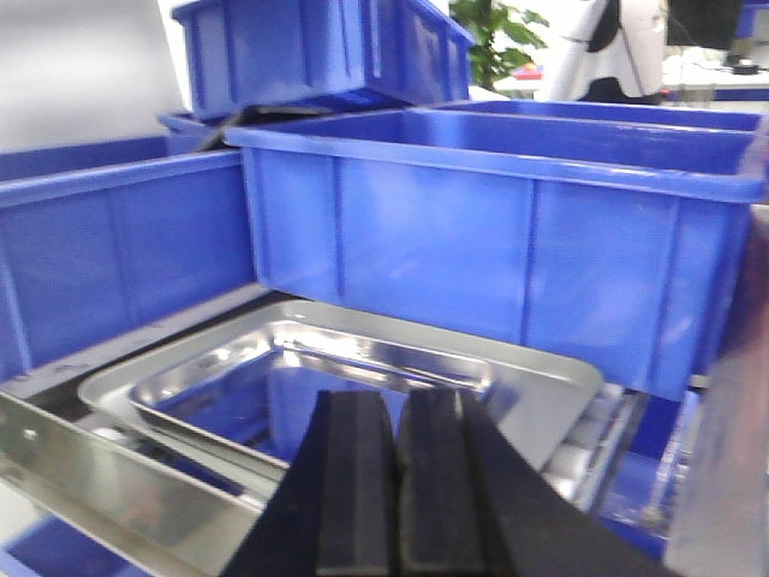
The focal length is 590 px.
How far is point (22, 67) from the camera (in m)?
0.93
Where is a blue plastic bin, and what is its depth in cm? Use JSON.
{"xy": [338, 54], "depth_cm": 80.5}
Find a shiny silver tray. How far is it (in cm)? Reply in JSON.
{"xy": [231, 390], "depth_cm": 49.8}
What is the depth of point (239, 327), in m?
0.57
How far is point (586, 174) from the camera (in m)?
0.42
